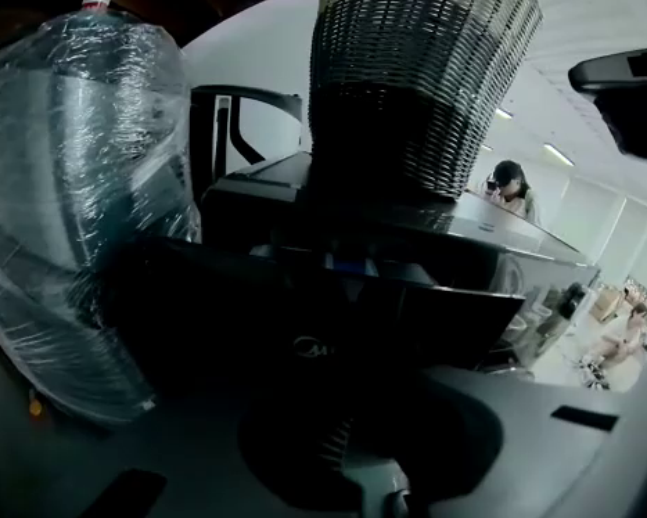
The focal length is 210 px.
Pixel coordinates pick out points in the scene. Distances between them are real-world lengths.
Checking: how far is point column 434, row 65 from point column 499, row 118? Roughly is fine.
505 centimetres.
Checking: how far is point column 535, row 115 from point column 434, row 151? Roughly is fine.
447 centimetres.
Checking: how far is point column 241, row 92 from point column 462, row 92? Roughly is fine.
94 centimetres.
Does the camera see point column 485, row 82 from a shorter distance than point column 499, row 118? Write 1 for yes and 0 for no.
1
